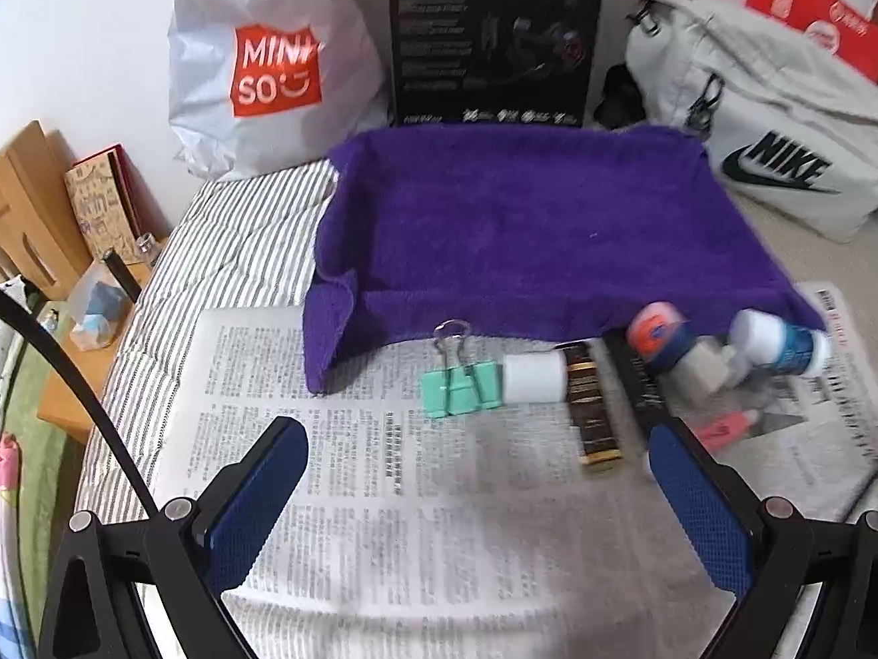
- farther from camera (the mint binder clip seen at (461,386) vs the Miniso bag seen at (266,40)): Miniso bag
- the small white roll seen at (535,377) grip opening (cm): 3.5
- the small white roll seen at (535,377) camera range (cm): 21.1
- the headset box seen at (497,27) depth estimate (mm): 331
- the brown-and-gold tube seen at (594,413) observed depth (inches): 8.4
